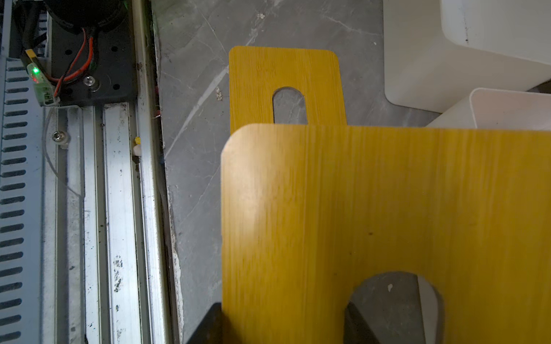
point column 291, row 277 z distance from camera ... 3 inches
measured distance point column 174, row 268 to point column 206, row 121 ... 5 inches
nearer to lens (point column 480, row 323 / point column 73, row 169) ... point column 480, row 323
